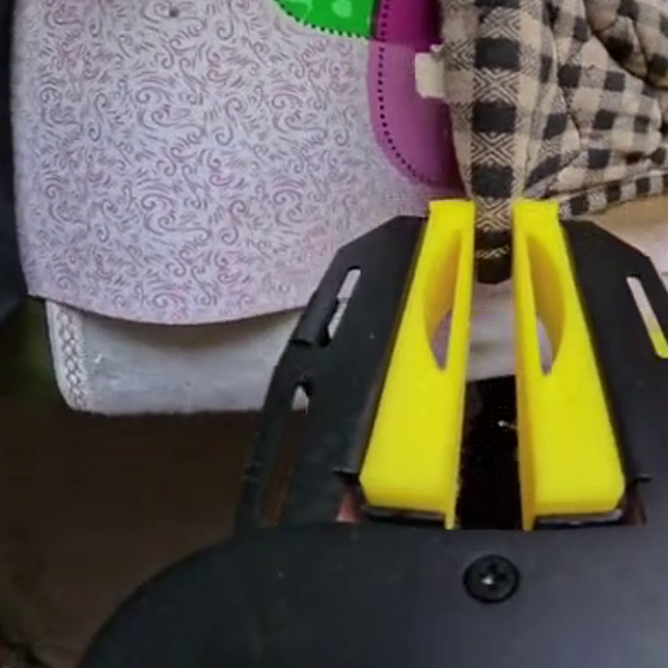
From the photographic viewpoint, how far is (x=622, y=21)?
0.147 meters

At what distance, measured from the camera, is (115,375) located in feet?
0.698

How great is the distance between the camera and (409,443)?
2.93 inches

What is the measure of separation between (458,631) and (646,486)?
0.034 m

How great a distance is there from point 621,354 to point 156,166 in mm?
166

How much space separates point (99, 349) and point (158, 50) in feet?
0.402

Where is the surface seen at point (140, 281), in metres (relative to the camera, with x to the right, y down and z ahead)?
(-0.078, -0.018, 0.189)

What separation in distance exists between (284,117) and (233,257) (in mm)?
58

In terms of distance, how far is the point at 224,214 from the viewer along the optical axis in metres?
0.185

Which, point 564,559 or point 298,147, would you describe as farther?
point 298,147

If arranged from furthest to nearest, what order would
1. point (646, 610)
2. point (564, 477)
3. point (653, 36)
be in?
point (653, 36) → point (564, 477) → point (646, 610)

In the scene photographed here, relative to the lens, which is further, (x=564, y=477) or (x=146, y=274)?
(x=146, y=274)

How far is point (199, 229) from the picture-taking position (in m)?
0.185

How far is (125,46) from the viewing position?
0.150 metres

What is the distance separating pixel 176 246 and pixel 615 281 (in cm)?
15.7

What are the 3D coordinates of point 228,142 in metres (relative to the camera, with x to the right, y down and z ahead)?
(-0.043, -0.069, 0.173)

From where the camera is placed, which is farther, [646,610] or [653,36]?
[653,36]

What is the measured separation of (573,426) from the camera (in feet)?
0.226

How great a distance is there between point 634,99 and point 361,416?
0.201 metres

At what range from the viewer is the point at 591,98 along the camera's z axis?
0.550ft

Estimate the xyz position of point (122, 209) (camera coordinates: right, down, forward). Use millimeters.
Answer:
(-83, -43, 176)

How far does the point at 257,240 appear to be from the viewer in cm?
19.3

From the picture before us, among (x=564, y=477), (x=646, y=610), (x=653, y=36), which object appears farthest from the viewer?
(x=653, y=36)
